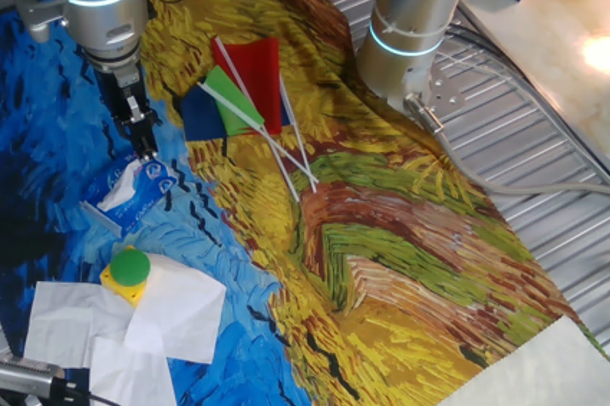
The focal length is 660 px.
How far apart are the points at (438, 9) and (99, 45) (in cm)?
53.8
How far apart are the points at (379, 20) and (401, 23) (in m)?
0.046
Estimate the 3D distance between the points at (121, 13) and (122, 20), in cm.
1.1
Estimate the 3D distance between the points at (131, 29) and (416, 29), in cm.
50.3
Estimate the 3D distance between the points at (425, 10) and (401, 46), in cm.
8.4
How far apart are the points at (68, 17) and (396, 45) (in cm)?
57.1
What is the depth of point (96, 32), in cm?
72.0
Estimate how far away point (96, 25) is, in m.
0.710
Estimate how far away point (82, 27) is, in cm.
71.8
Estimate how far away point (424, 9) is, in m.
0.995
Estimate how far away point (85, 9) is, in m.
0.702
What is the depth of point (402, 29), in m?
1.041
